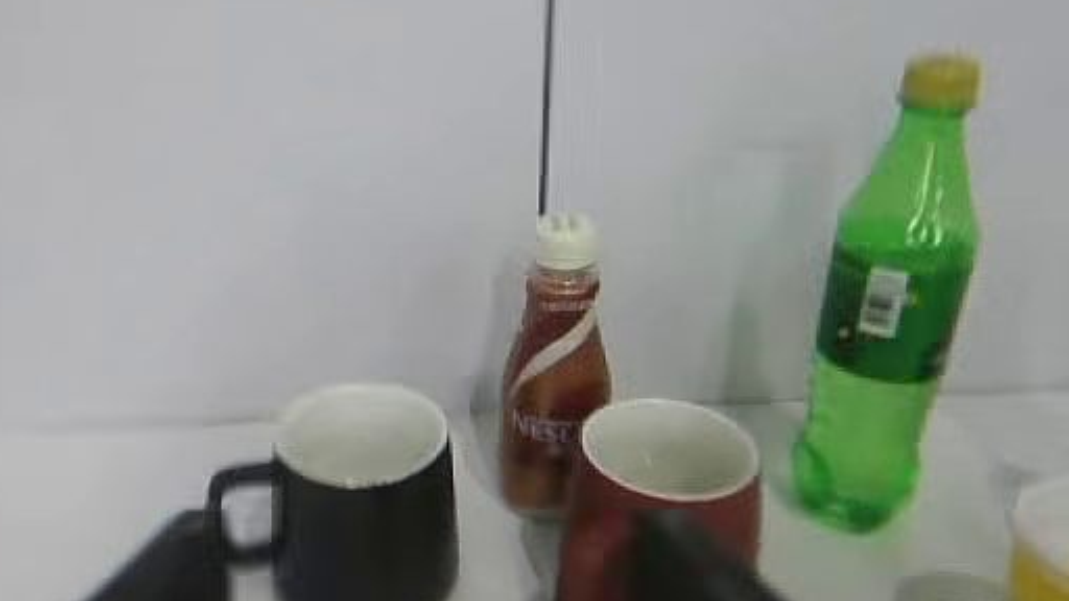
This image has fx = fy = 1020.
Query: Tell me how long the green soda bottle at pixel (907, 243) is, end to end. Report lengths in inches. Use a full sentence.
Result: In the real world, the longest dimension of the green soda bottle at pixel (907, 243) is about 9.4 inches.
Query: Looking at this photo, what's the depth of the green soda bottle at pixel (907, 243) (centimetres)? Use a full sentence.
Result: Relative to the camera, the green soda bottle at pixel (907, 243) sits at a depth of 46.5 centimetres.
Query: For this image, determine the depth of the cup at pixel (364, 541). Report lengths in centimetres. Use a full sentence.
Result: The depth of the cup at pixel (364, 541) is 44.3 centimetres.
